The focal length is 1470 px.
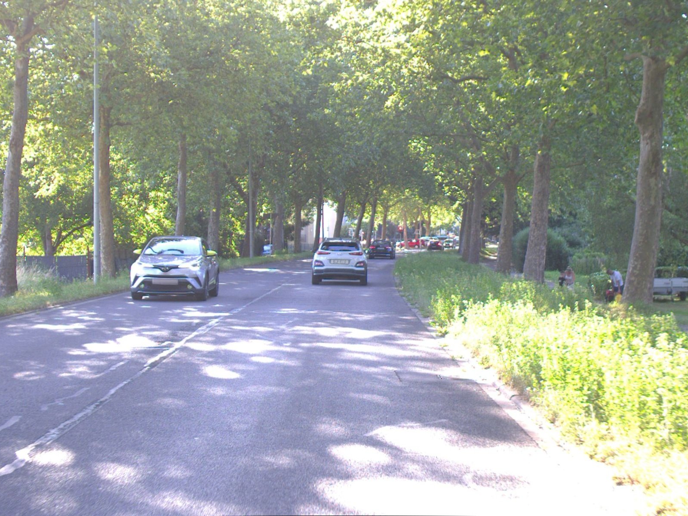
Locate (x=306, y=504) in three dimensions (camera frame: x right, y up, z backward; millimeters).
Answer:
(-214, -1410, -8485)

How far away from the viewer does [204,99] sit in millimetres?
45901

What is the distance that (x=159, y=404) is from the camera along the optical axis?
13249 millimetres

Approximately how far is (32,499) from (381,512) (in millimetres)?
2024

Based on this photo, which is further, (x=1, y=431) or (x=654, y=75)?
(x=654, y=75)

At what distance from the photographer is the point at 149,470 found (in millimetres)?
9573

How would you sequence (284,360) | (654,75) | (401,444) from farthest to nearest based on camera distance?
(654,75), (284,360), (401,444)

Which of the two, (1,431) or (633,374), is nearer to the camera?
(633,374)

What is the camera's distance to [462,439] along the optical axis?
11434 mm

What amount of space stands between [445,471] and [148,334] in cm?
1285

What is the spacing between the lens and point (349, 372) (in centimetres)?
1674

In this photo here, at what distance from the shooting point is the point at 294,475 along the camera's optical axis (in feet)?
31.4

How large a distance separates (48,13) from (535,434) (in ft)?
80.1

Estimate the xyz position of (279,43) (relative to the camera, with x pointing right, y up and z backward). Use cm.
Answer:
(-202, 662, -4579)

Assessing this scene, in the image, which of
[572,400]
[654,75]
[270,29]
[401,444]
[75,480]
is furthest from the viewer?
[270,29]

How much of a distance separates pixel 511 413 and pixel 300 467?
12.6 ft

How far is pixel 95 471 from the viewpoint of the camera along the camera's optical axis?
31.3 ft

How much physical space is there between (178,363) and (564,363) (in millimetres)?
6068

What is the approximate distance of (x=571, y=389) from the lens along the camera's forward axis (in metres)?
12.0

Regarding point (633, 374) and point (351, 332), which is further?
point (351, 332)

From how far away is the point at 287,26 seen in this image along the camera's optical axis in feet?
160

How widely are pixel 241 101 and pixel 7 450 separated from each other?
42.5 meters

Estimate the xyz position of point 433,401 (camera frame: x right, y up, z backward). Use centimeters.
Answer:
(84, -135, -1396)
